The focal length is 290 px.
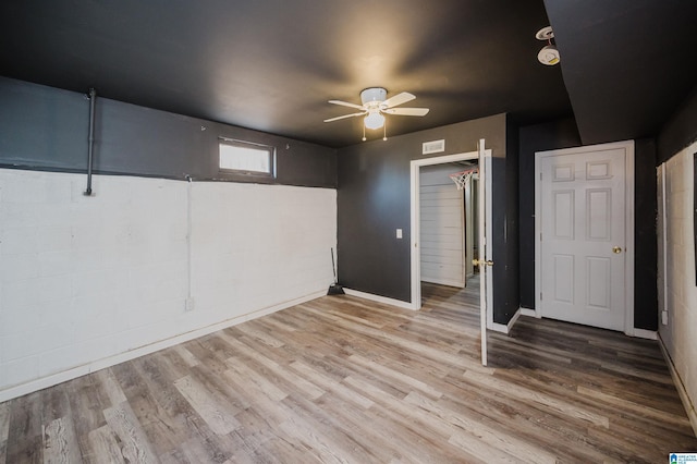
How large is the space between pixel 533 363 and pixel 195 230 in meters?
3.82

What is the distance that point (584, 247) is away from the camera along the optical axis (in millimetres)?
3521

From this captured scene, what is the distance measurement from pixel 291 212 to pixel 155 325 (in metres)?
2.23

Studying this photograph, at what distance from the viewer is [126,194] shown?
288 cm

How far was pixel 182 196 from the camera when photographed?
129 inches

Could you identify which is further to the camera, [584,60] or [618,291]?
[618,291]

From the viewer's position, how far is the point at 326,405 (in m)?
2.15

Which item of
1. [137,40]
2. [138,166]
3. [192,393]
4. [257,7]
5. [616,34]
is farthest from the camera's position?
[138,166]

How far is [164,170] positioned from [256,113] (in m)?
1.18

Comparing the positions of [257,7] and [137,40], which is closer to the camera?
[257,7]

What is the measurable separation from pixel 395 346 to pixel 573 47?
278cm

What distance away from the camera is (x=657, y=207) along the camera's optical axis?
3.04 meters

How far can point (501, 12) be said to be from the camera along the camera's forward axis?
162 cm

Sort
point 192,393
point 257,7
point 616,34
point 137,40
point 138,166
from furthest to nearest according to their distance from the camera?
point 138,166 → point 192,393 → point 137,40 → point 257,7 → point 616,34

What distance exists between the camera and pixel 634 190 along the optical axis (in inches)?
126

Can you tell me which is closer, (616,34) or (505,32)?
(616,34)

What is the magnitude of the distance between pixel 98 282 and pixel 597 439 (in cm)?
411

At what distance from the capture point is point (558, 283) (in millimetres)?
3689

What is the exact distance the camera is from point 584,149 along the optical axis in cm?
346

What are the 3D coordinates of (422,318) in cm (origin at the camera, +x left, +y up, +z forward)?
(-100, -117, 387)

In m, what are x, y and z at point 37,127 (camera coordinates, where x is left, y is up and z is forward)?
(2.65, 0.89, 2.44)

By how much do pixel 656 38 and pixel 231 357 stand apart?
3.78 metres

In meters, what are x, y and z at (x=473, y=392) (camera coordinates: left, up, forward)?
(-0.99, -1.28, 2.27)
